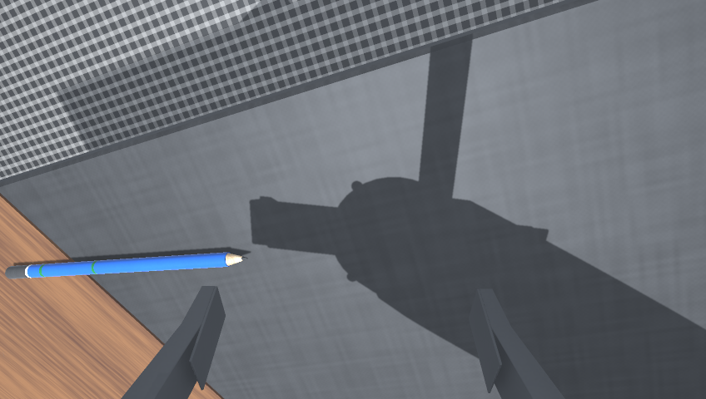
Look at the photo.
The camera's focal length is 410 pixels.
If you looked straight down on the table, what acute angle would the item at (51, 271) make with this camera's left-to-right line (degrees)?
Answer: 9°.
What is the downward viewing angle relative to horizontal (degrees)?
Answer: 65°.
